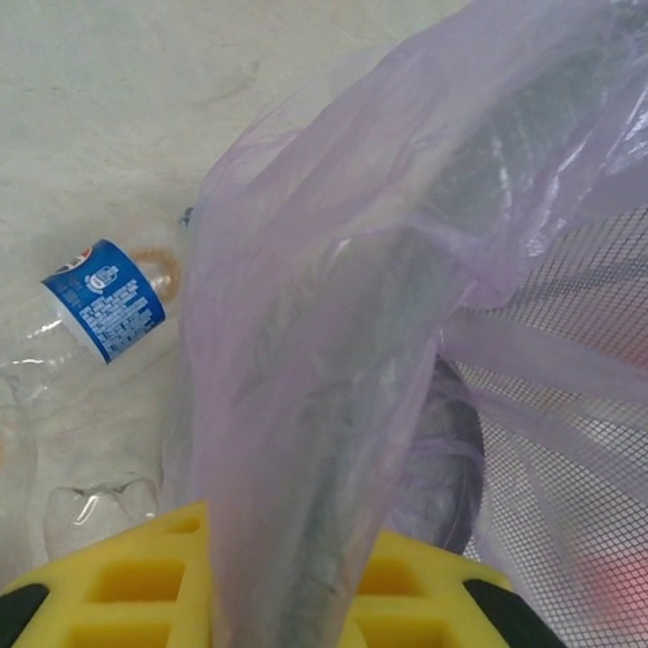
**Question:** From the image, estimate how long the blue-capped bottle really is.
Options: 6 centimetres | 1 centimetre | 12 centimetres | 3 centimetres
**Answer:** 12 centimetres

**Question:** The blue-capped bottle — depth?
Options: 31 centimetres | 16 centimetres
**Answer:** 31 centimetres

